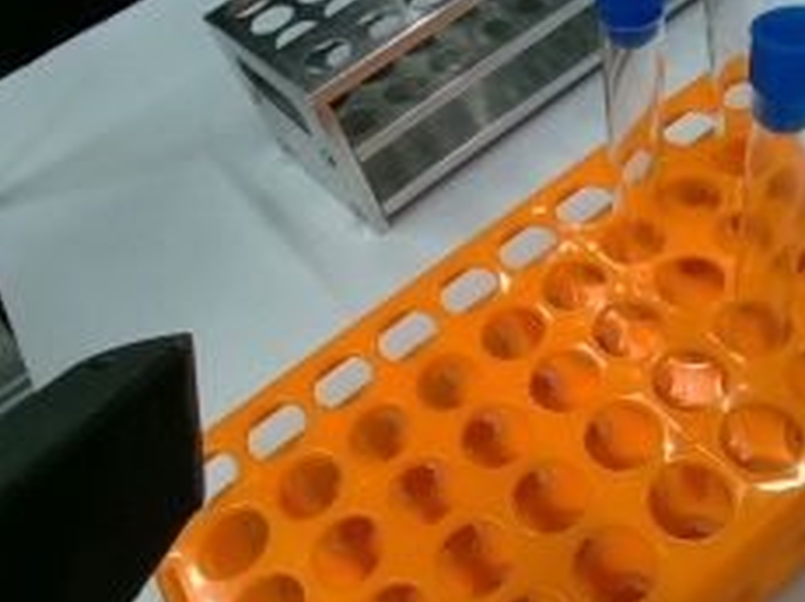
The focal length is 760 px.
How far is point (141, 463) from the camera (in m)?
0.08
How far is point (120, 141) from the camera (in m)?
0.42
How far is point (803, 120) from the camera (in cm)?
14.3
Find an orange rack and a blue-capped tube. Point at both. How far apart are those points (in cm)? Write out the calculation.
Orange rack: at (540, 484), depth ≈ 18.4 cm
Blue-capped tube: at (792, 29), depth ≈ 13.7 cm
Difference in the image plane ≈ 10.2 cm
Depth difference = 18.4 - 13.7 = 4.7 cm
Total distance = sqrt(difference in the image plane^2 + depth difference^2) = sqrt(10.2^2 + 4.7^2) = 11.2 cm
